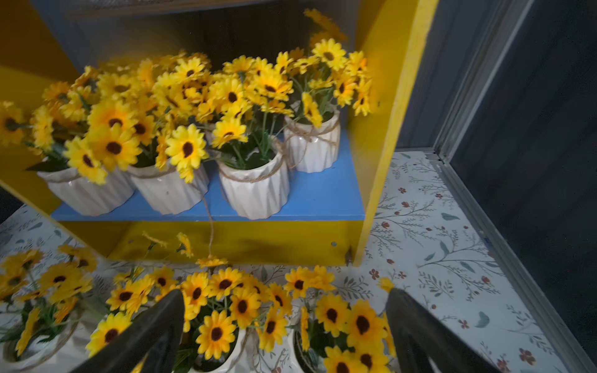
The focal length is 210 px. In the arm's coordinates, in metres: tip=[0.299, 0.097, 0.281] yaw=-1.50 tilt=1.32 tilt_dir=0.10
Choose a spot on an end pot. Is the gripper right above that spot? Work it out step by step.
End pot: pixel (311, 149)
Where the gripper would land: below the picture
Gap right in the picture ≈ 0.024 m
Gap up in the picture ≈ 0.234 m
Picture right, in the arm's axes = (cos(yaw), sin(yaw)) = (cos(-1.50), sin(-1.50)) = (0.071, -0.997)
Picture up, in the arm's axes = (-sin(yaw), cos(yaw)) = (0.997, 0.071)
Move = gap right * picture right + gap up * picture up = 0.024 * (0.071, -0.997) + 0.234 * (0.997, 0.071) = (0.235, -0.007) m
Goal = tip + move = (0.299, 0.097) + (0.235, -0.007) = (0.534, 0.090) m
Length of the move = sqrt(0.235^2 + (-0.007)^2) = 0.235 m
Lined up (within 0.02 m)? 0.235 >= 0.02, so no
